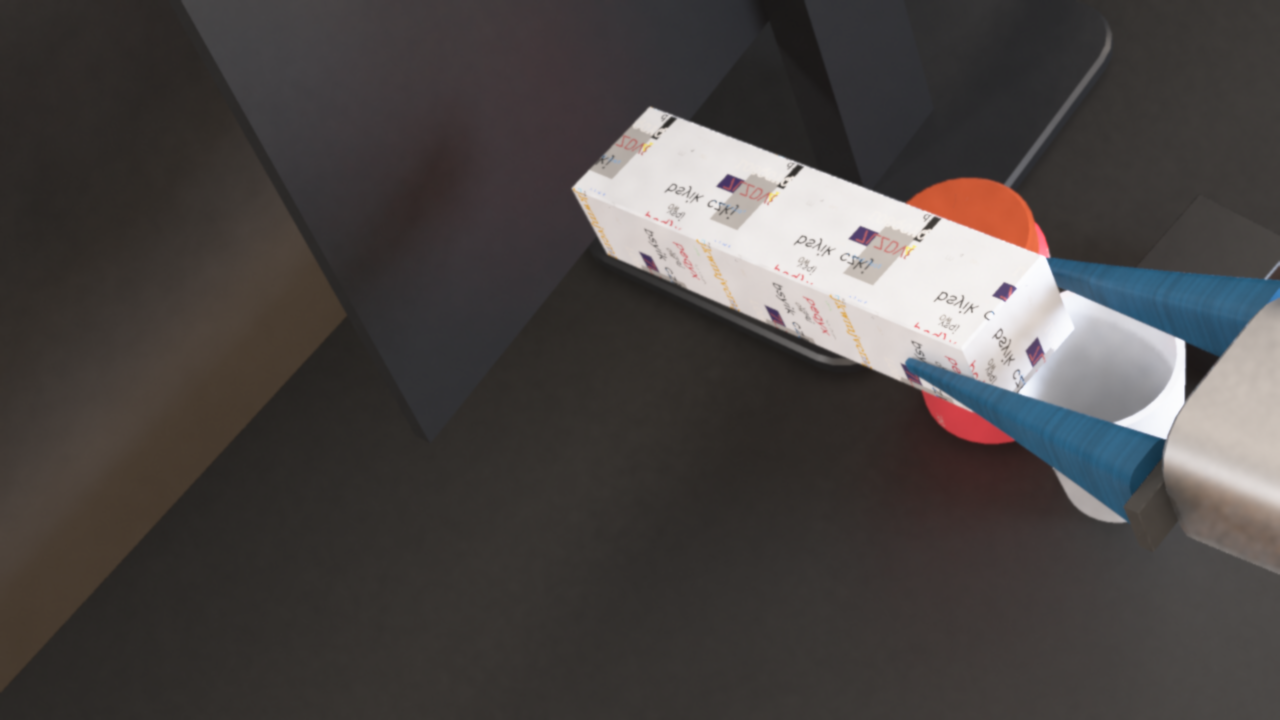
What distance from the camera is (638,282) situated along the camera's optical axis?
1402mm

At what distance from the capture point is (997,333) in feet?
3.27

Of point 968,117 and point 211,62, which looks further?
point 968,117

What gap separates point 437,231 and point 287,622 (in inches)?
9.59

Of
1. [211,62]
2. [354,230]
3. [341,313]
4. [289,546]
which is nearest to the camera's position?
[211,62]

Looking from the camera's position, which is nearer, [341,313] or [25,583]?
[25,583]

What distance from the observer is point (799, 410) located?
1.34 meters

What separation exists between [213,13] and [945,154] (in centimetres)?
45.2

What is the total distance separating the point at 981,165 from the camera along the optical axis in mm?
1381

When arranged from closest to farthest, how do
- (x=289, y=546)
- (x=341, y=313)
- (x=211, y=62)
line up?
1. (x=211, y=62)
2. (x=289, y=546)
3. (x=341, y=313)

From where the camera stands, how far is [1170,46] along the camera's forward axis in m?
1.41

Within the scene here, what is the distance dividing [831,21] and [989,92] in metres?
0.13

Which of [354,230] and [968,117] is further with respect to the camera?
[968,117]

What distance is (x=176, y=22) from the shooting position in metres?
1.35

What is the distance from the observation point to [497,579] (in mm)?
1334

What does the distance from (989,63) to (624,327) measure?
0.676 ft

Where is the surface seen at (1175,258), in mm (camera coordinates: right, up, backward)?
(221, 42, -1279)

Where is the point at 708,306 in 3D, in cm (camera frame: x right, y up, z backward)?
(3.0, 2.4, -137.6)

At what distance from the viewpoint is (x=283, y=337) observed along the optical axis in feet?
4.94

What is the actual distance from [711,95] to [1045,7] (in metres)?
0.16

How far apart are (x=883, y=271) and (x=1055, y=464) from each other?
0.10 m

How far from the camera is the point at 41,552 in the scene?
1438 millimetres

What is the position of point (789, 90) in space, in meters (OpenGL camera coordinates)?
(0.069, 0.124, -1.434)
